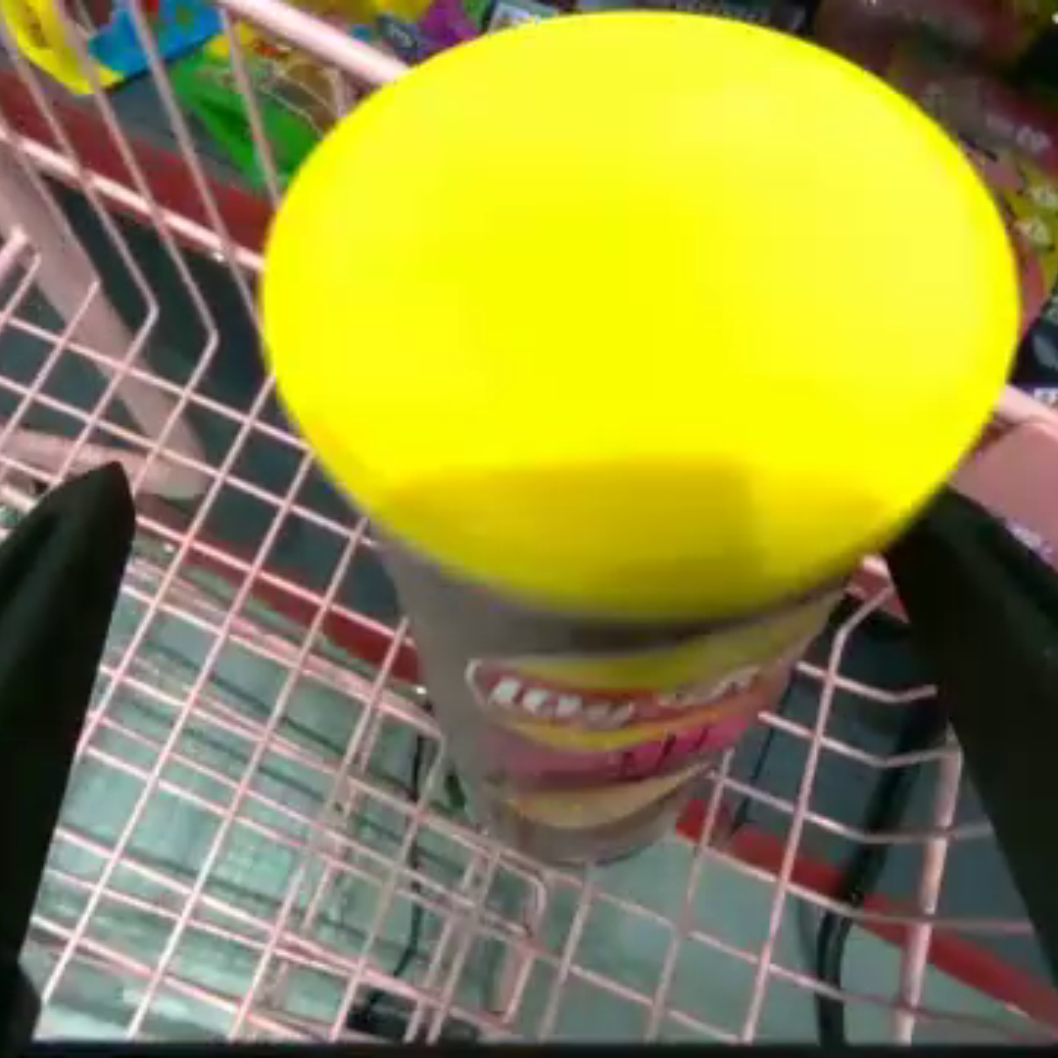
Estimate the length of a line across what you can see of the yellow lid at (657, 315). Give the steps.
Physical size ≈ 7.1 cm
Edges: (263, 315), (1018, 315)
Size in pixels = 1018 − 263 = 755 px
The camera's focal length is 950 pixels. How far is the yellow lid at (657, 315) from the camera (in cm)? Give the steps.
Distance from the camera = focal length × physical size ÷ size in pixels = 950 × 7.1 ÷ 755 = 8.9 cm
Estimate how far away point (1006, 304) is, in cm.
8.7
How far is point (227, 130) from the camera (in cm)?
45.9
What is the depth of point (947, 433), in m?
0.08
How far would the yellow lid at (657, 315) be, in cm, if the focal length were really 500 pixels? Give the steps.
Distance from the camera = focal length × physical size ÷ size in pixels = 500 × 7.1 ÷ 755 = 4.7 cm
